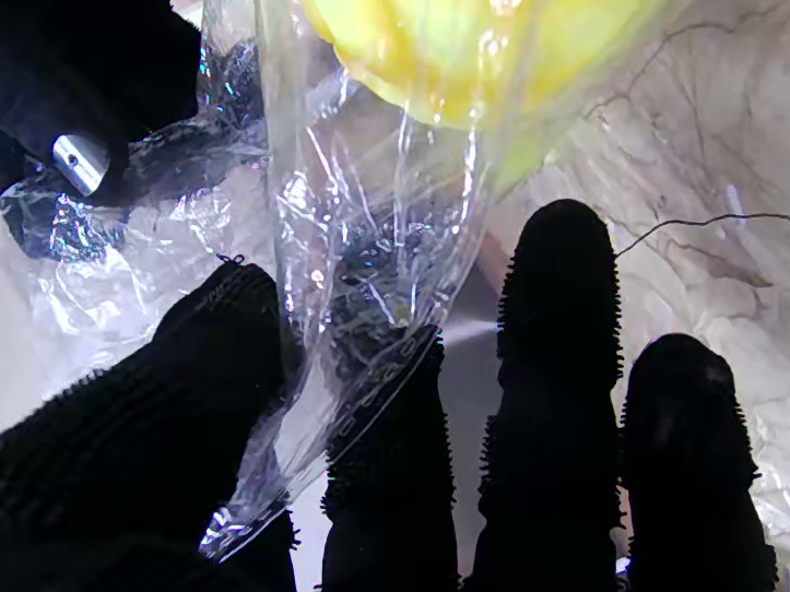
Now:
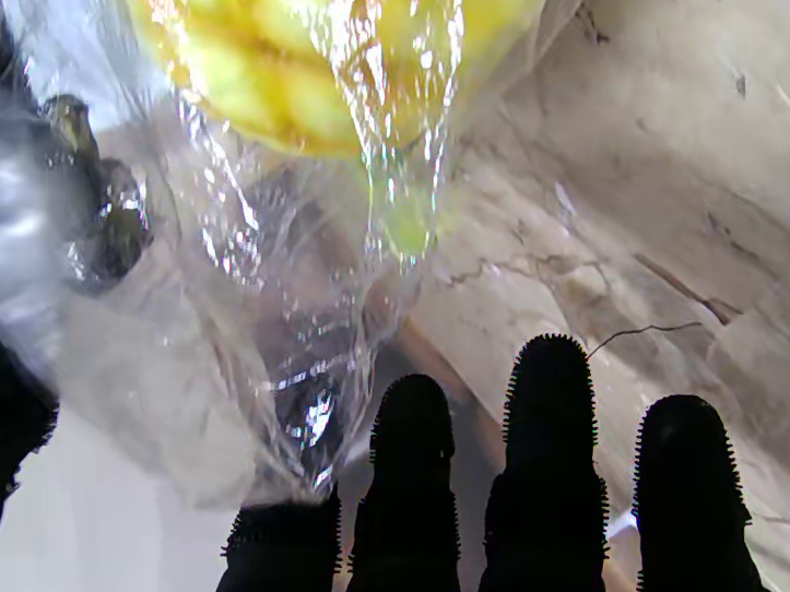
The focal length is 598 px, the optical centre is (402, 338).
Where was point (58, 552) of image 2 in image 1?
hidden
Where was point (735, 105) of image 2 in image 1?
out of view
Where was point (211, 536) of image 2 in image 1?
hidden
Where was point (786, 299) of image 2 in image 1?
out of view
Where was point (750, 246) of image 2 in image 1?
out of view
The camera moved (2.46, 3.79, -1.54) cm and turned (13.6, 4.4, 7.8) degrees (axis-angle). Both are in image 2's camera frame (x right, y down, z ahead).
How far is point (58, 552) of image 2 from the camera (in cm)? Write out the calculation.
Same point in image 1: hidden, so can't triangulate
Depth by eye ≈ 57.5 cm
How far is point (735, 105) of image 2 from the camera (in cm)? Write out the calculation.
Same point in image 1: out of view, so can't triangulate
Depth by eye ≈ 11.4 cm
